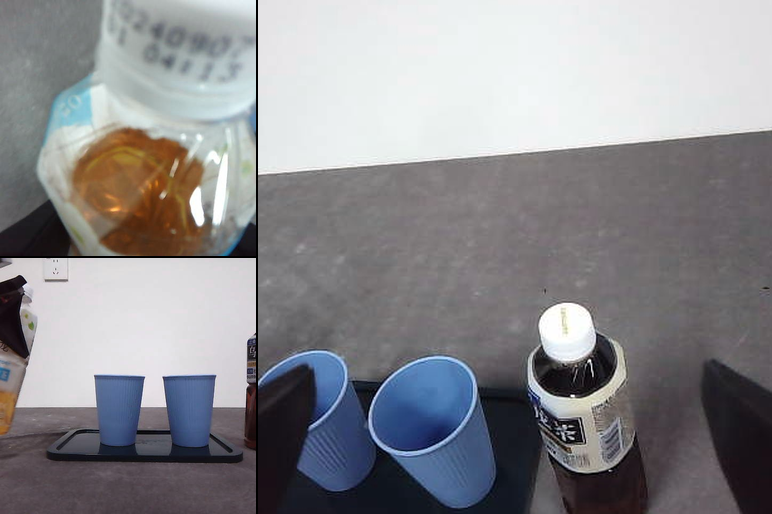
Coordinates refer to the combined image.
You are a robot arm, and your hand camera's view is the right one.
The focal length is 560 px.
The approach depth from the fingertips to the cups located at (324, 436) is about 0.249m.
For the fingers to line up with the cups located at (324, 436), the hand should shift 0.141m to the left.
